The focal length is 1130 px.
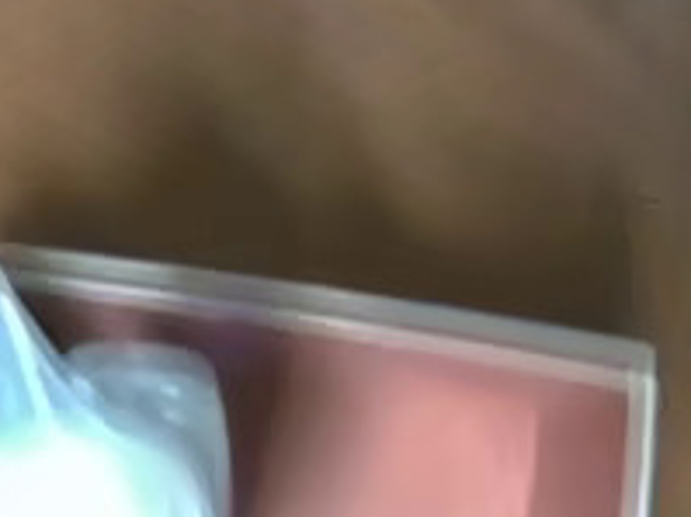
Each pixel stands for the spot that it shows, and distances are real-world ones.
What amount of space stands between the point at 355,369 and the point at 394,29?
0.359 feet

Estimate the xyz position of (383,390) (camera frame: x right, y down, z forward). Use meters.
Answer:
(0.010, 0.039, 0.335)

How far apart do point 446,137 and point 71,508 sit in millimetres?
215

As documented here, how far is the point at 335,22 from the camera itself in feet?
1.198

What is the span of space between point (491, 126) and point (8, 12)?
0.511 ft

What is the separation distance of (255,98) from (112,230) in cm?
6.1

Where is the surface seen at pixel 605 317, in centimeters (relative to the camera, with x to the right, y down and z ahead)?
(7.7, 1.8, 35.0)

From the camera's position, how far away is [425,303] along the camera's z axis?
0.341 metres

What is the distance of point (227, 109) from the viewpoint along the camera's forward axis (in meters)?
0.354

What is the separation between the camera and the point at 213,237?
34.3cm

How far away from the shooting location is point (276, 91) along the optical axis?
14.07 inches

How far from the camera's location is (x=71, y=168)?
0.345m

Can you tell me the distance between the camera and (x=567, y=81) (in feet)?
1.206

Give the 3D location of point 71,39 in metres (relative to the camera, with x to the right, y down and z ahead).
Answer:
(-0.087, -0.069, 0.355)

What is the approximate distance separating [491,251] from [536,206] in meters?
0.020

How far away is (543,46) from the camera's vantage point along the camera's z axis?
1.213 ft

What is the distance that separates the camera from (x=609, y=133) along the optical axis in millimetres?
364
